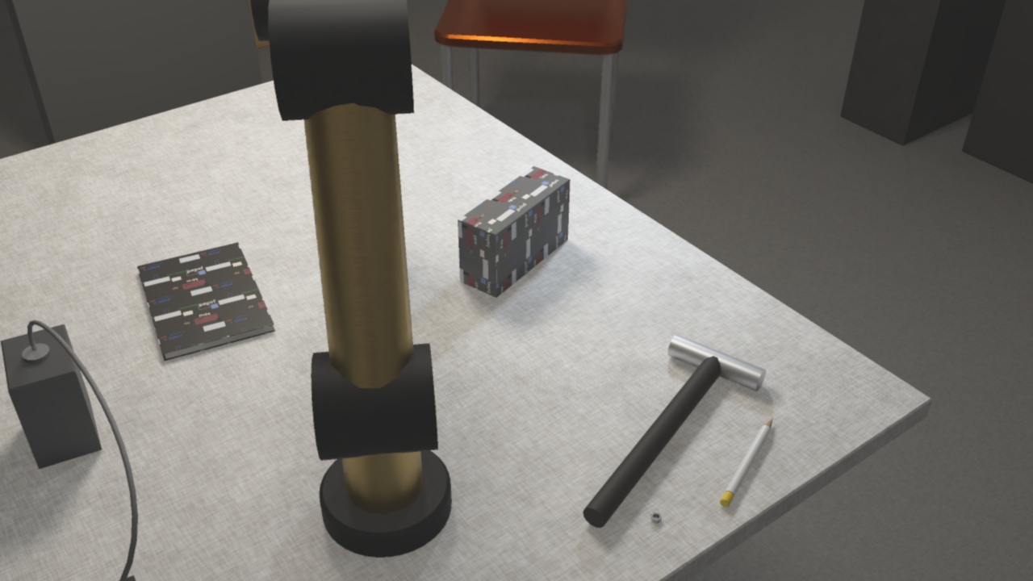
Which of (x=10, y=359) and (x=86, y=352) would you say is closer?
(x=10, y=359)

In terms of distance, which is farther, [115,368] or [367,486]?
[115,368]

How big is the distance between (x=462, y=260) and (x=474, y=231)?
0.177ft

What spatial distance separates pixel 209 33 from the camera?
2855 millimetres

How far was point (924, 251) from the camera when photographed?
8.192 ft

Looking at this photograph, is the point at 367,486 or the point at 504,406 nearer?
the point at 367,486

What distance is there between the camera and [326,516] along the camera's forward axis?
0.982 meters

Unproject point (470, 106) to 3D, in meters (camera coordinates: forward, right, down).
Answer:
(1.723, -0.077, -0.306)

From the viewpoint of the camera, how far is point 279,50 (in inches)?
30.80

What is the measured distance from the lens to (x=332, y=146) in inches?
32.44

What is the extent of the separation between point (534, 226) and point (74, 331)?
57.5 cm

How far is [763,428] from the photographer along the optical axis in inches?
43.51

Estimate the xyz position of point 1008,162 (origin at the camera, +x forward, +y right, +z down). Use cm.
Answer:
(277.8, 131.7, -34.3)

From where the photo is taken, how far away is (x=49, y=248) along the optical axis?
4.563 ft

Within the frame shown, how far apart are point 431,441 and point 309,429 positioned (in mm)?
249

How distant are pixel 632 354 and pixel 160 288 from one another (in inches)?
23.38

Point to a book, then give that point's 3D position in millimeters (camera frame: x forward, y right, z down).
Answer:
[203, 301], at (1280, -386, 13)

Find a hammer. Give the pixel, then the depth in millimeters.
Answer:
(671, 420), 1095 millimeters

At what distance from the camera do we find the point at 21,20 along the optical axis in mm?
2544
